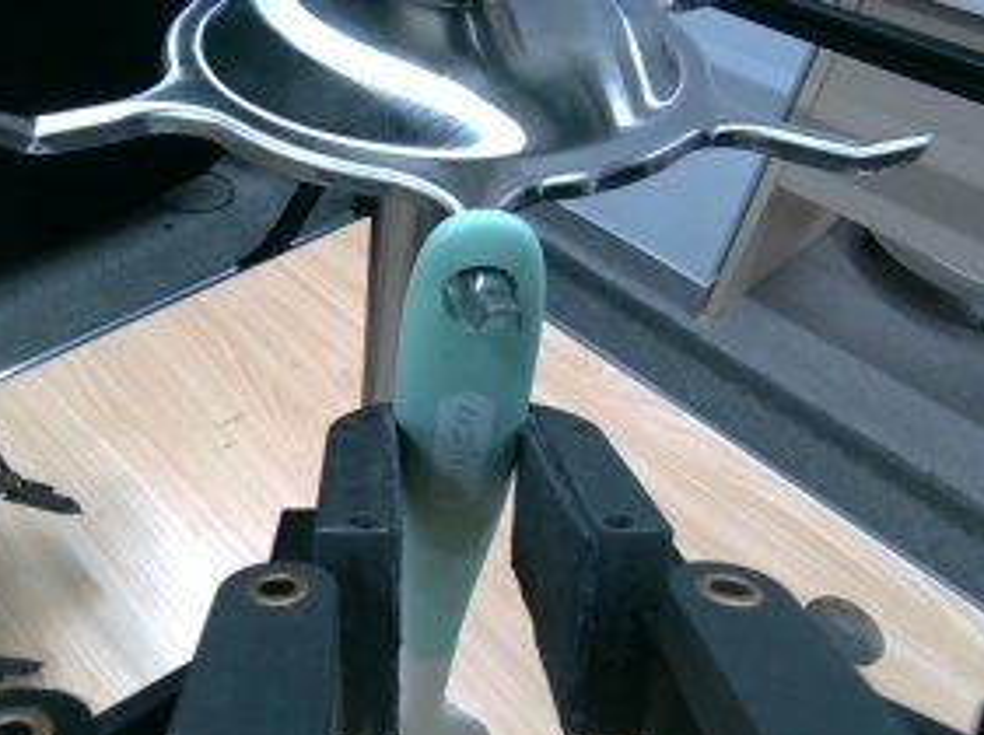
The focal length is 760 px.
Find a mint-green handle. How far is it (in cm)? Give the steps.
Location: (460, 397)
Edge pixels: (400, 425), (515, 442)
Size in the image = √((515 − 400)² + (442 − 425)²) = 116 px
Actual size ≈ 1.6 cm
Depth = focal length × actual size / size in the image = 760 × 1.6 / 116 = 10.5 cm
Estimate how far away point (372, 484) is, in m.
0.085
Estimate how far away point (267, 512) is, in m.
0.528
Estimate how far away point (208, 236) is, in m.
1.739
